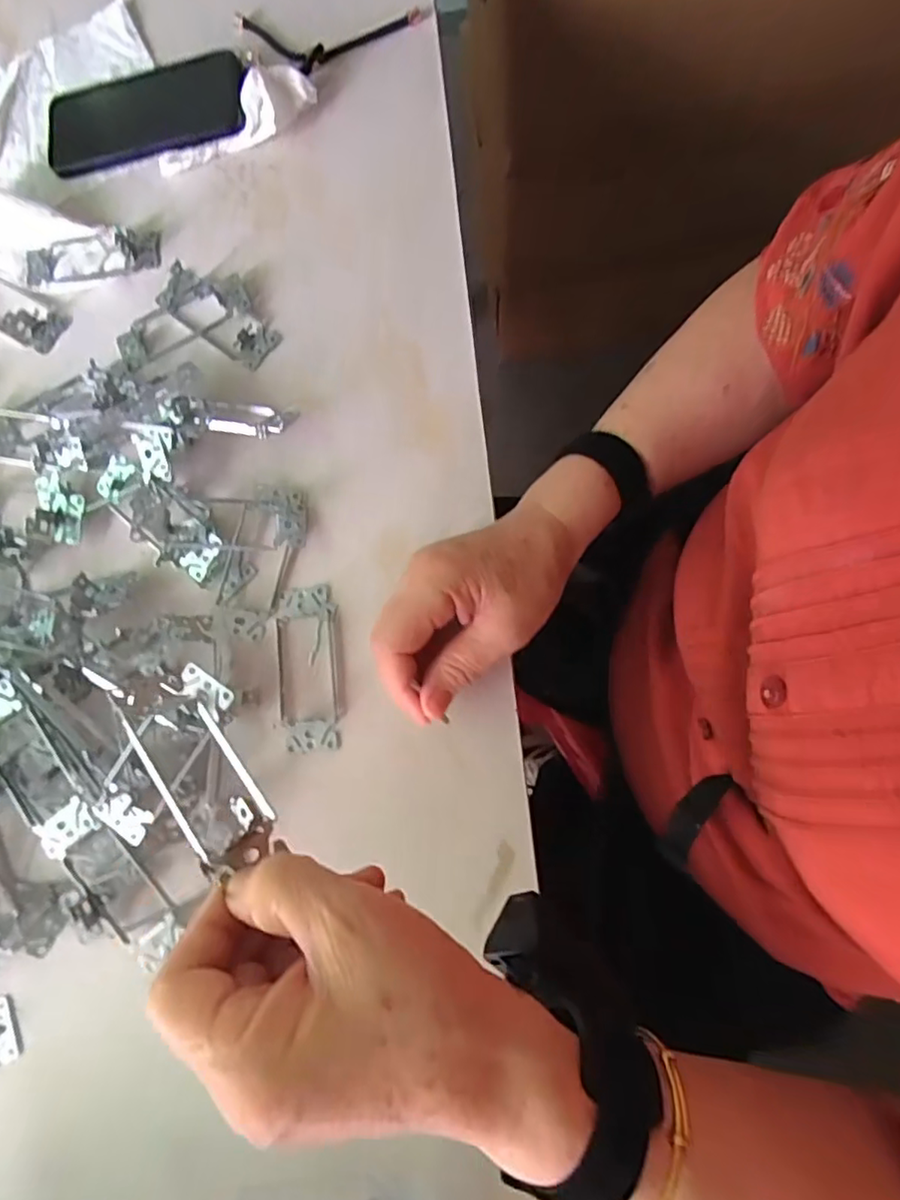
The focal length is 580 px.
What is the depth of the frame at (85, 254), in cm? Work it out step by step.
Edges: (25, 272), (160, 243)
True span ≈ 10.8 cm
Span in pixels = √((160 − 25)² + (272 − 243)²) = 138 px
Distance = focal length × true span / span in pixels = 580 × 10.8 / 138 = 45.4 cm
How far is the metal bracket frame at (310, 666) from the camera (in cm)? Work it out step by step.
Edges: (304, 587), (313, 751)
True span ≈ 10.7 cm
Span in pixels = √((313 − 304)² + (751 − 587)²) = 164 px
Distance = focal length × true span / span in pixels = 580 × 10.7 / 164 = 37.8 cm
